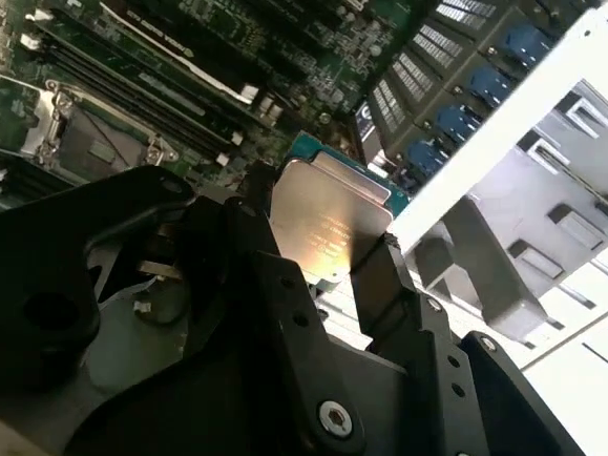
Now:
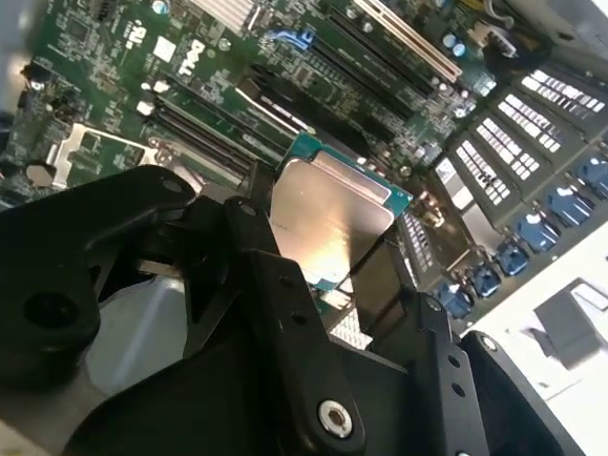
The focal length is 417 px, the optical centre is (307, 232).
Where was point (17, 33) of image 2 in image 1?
out of view
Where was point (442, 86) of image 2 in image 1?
[350, 16]
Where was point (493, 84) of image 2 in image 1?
[407, 16]
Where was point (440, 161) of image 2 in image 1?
[360, 106]
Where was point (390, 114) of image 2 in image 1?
[300, 51]
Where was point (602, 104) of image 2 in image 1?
[493, 8]
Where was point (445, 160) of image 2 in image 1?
[364, 103]
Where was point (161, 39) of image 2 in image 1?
out of view
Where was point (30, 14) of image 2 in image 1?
out of view
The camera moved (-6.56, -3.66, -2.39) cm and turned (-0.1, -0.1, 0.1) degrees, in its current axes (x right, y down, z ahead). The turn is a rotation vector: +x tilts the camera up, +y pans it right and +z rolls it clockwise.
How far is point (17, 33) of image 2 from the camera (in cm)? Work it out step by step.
In image 1: out of view, so can't triangulate
Estimated depth ≈ 29.5 cm
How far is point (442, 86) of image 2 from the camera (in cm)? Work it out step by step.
In image 1: (350, 16)
Lens distortion: small
Corrected for the turn = (350, 16) rotated by (0.1, 0.1, -0.1) degrees = (350, 15)
Shift in x = 350 − 442 = -92 px
Pixels from centre = 350 − 307 = 43 px
Depth = (focal length × move right − pixels from centre × move ahead) / shift = (417 × (-6.56) − 43 × (-2.39)) / (-92) = (-2735.52 − (-102.77)) / (-92) = -2632.75 / (-92) = 28.6 cm
